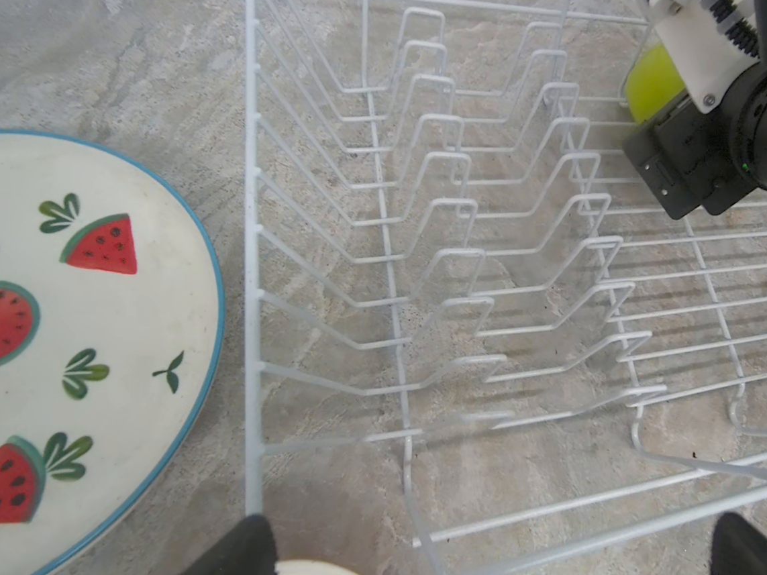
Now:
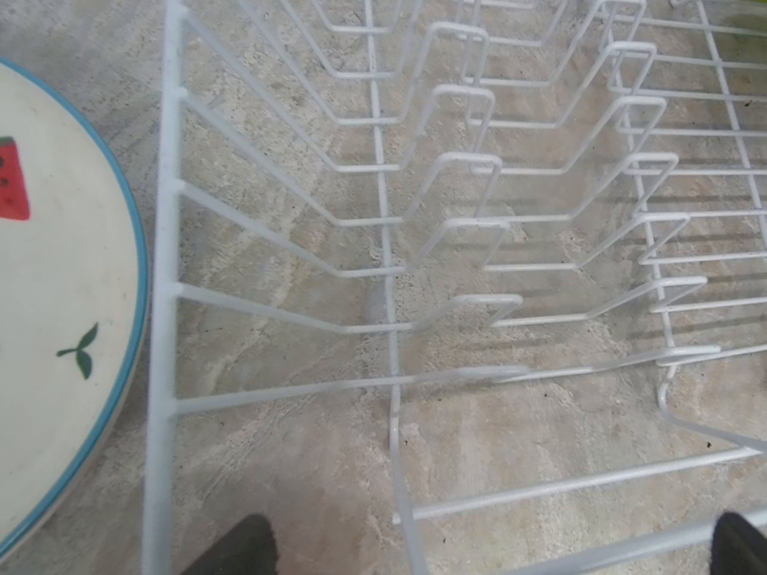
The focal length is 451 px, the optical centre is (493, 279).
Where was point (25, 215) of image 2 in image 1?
[134, 271]
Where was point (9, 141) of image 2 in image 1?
[125, 216]
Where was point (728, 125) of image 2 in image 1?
hidden
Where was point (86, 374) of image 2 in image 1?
[173, 389]
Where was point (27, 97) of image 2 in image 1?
[143, 185]
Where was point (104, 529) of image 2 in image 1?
[171, 523]
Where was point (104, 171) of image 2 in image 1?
[195, 237]
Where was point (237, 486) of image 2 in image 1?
[277, 490]
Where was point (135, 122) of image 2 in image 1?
[207, 201]
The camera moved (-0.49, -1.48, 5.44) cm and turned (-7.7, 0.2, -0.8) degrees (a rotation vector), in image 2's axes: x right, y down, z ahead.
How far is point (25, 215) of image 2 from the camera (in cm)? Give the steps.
In image 1: (134, 271)
Lens distortion: small
Corrected for the turn = (134, 271) rotated by (7.7, -0.2, 0.8) degrees = (128, 205)
Shift in x = 128 − 25 = 103 px
Pixels from centre = 128 − 493 = -365 px
Depth = (focal length × move right − pixels from centre × move ahead) ÷ shift = (451 × (-0.49) − (-365) × 5.44) ÷ 103 = (-220.99 − (-1985.6)) ÷ 103 = 1764.61 ÷ 103 = 17.1 cm
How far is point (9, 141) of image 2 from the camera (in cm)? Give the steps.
In image 1: (125, 216)
Lens distortion: small
Corrected for the turn = (125, 216) rotated by (7.7, -0.2, 0.8) degrees = (113, 147)
Shift in x = 113 − 9 = 104 px
Pixels from centre = 113 − 493 = -380 px
Depth = (focal length × move right − pixels from centre × move ahead) ÷ shift = (451 × (-0.49) − (-380) × 5.44) ÷ 104 = (-220.99 − (-2067.2)) ÷ 104 = 1846.21 ÷ 104 = 17.8 cm
